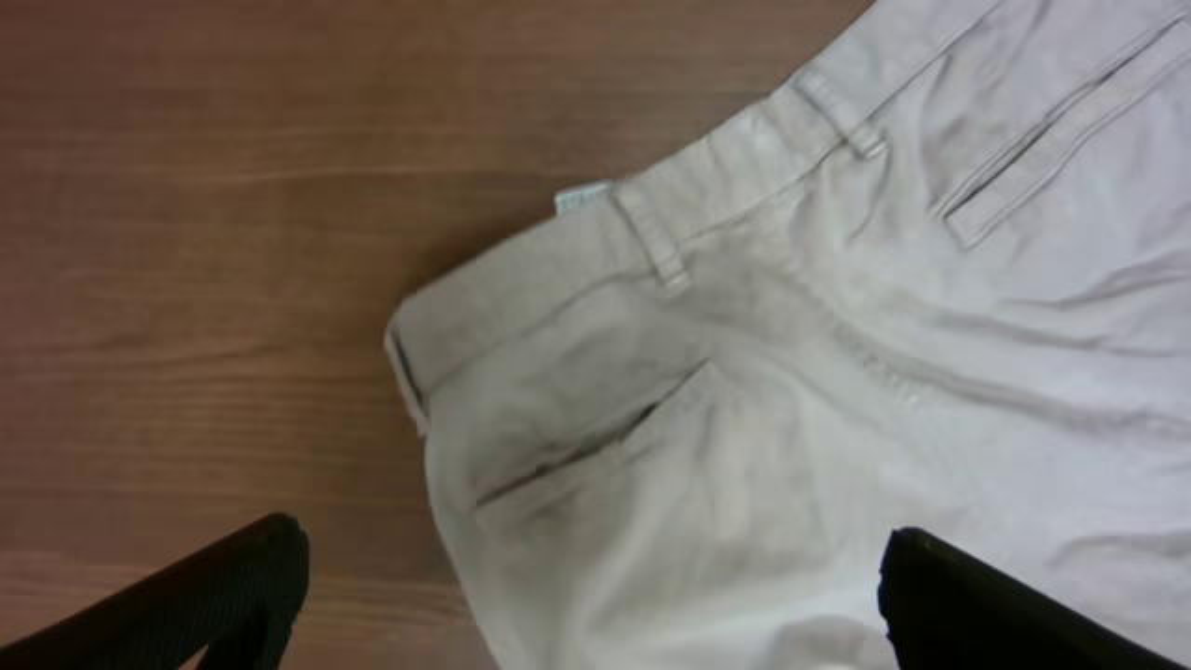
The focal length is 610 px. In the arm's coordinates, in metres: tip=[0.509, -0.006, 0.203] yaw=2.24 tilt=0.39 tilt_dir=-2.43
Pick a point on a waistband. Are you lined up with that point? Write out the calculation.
Waistband: pixel (618, 239)
Spot straight below the gripper: (603, 378)
Offset right in the image: about 0.007 m
Offset up in the image: about 0.068 m
Image right, in the arm's axes = (cos(yaw), sin(yaw)) = (cos(2.24), sin(2.24)) = (-0.620, 0.784)
Image up, in the arm's axes = (-sin(yaw), cos(yaw)) = (-0.784, -0.620)
Move = offset right * image right + offset up * image up = 0.007 * (-0.620, 0.784) + 0.068 * (-0.784, -0.620) = (-0.058, -0.037) m
Goal = tip + move = (0.509, -0.006) + (-0.058, -0.037) = (0.451, -0.043) m
Length of the move = sqrt((-0.058)^2 + (-0.037)^2) = 0.069 m
Lined up (within 0.02 m)? 0.069 >= 0.02, so no
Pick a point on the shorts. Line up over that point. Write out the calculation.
Shorts: pixel (832, 343)
Spot straight below the gripper: (603, 378)
Offset right in the image: about 0.113 m
Offset up in the image: about 0.018 m
Image right, in the arm's axes = (cos(yaw), sin(yaw)) = (cos(2.24), sin(2.24)) = (-0.620, 0.784)
Image up, in the arm's axes = (-sin(yaw), cos(yaw)) = (-0.784, -0.620)
Move = offset right * image right + offset up * image up = 0.113 * (-0.620, 0.784) + 0.018 * (-0.784, -0.620) = (-0.084, 0.077) m
Goal = tip + move = (0.509, -0.006) + (-0.084, 0.077) = (0.425, 0.071) m
Length of the move = sqrt((-0.084)^2 + 0.077^2) = 0.114 m
Lined up already (within 0.02 m)? 0.114 >= 0.02, so no
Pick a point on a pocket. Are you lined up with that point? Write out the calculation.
Pocket: pixel (1024, 166)
Spot straight below the gripper: (603, 378)
Offset right in the image: about 0.201 m
Offset up in the image: about 0.105 m
Image right, in the arm's axes = (cos(yaw), sin(yaw)) = (cos(2.24), sin(2.24)) = (-0.620, 0.784)
Image up, in the arm's axes = (-sin(yaw), cos(yaw)) = (-0.784, -0.620)
Move = offset right * image right + offset up * image up = 0.201 * (-0.620, 0.784) + 0.105 * (-0.784, -0.620) = (-0.207, 0.092) m
Goal = tip + move = (0.509, -0.006) + (-0.207, 0.092) = (0.302, 0.086) m
Length of the move = sqrt((-0.207)^2 + 0.092^2) = 0.227 m
Lined up (within 0.02 m)? 0.227 >= 0.02, so no
